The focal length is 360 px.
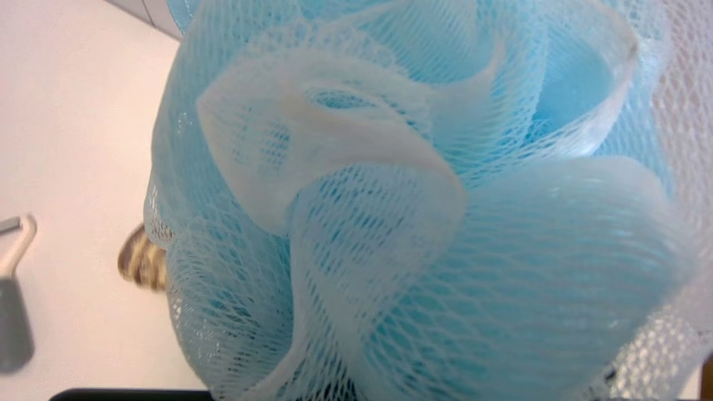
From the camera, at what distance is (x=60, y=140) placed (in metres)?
0.401

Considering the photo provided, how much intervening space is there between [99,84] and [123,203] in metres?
0.163

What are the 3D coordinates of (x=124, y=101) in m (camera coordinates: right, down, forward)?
(-0.283, -0.122, 0.431)

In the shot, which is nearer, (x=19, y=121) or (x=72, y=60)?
(x=19, y=121)

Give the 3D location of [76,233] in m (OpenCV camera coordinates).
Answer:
(-0.291, 0.031, 0.368)

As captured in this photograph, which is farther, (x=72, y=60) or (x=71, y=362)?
(x=72, y=60)

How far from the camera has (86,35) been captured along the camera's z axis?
0.456m

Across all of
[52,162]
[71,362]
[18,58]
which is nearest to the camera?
[71,362]

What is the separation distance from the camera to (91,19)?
1.530 feet

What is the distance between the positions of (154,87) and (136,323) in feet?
0.920

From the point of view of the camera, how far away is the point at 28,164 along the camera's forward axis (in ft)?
1.263

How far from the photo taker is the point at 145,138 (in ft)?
1.374

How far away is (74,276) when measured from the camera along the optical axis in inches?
13.89

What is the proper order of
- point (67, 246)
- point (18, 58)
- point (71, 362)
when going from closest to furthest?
1. point (71, 362)
2. point (67, 246)
3. point (18, 58)

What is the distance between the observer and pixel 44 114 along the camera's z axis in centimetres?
40.8

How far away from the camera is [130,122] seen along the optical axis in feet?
1.385

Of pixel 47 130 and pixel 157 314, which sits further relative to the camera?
pixel 47 130

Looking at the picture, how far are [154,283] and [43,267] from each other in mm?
121

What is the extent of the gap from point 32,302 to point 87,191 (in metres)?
0.117

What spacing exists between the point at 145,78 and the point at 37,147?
139 millimetres

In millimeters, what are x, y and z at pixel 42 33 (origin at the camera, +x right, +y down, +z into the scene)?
(-394, -210, 446)

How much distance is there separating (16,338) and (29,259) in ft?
0.241

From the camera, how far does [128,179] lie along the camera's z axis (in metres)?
0.397
